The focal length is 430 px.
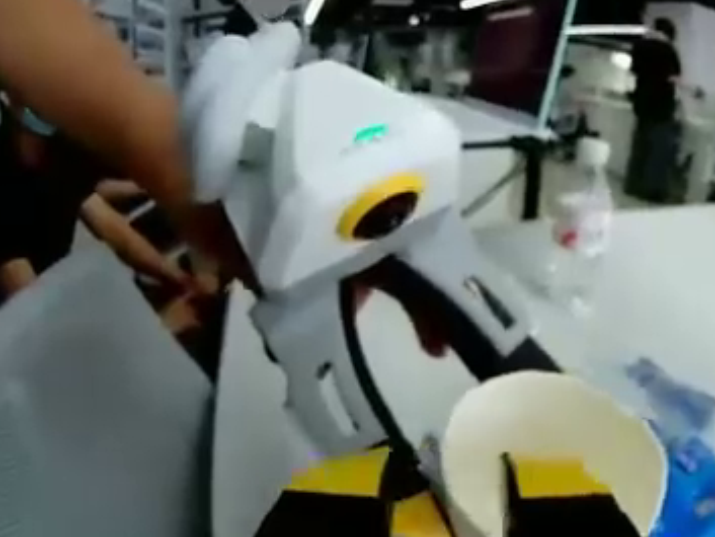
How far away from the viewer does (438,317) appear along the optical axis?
0.570 ft

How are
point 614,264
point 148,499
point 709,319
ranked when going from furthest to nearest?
point 614,264, point 709,319, point 148,499

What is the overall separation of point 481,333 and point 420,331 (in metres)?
0.039

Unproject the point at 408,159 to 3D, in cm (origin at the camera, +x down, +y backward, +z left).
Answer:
(-2.9, -11.0, -1.3)

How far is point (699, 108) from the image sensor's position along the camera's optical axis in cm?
264.8

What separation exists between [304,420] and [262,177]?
8.3 centimetres

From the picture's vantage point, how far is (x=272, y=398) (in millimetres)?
338

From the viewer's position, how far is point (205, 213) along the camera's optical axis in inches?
6.98

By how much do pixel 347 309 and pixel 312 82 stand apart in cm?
8.2

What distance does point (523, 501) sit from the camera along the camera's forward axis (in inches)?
2.98

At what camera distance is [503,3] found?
70.1 cm

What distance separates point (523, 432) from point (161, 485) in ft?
0.779

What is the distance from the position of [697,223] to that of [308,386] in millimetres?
807

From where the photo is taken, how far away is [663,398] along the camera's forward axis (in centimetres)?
26.3

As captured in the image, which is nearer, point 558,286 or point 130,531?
point 130,531

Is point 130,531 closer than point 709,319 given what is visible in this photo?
Yes

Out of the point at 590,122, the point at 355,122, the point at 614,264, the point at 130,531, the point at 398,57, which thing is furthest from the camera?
the point at 398,57

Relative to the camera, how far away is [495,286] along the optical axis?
0.165 metres

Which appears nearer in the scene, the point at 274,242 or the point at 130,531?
the point at 274,242

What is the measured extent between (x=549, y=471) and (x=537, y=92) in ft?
2.024

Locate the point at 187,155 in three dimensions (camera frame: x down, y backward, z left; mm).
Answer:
(-32, -116, 51)

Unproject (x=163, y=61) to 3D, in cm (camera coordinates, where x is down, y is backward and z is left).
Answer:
(-185.4, -335.6, 188.4)

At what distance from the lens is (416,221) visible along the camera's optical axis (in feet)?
0.505
